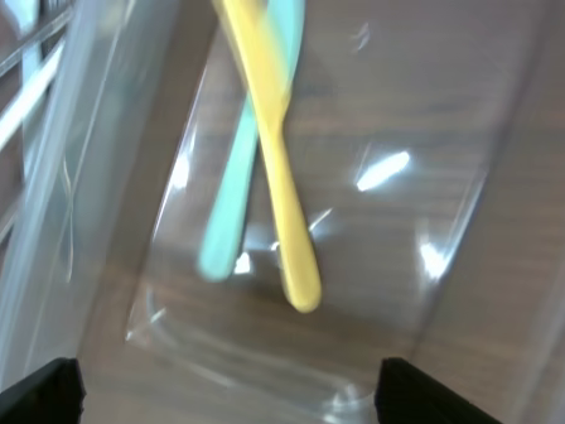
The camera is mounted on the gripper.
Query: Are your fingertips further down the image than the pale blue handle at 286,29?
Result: yes
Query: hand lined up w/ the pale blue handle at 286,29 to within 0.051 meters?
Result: no
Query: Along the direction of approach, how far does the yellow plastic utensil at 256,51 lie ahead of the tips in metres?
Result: 0.176 meters
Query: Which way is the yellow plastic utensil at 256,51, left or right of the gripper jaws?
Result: right
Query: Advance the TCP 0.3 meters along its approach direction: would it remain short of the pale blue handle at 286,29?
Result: no
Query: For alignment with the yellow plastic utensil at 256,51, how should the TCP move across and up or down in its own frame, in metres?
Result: right: 0.017 meters and up: 0.065 meters
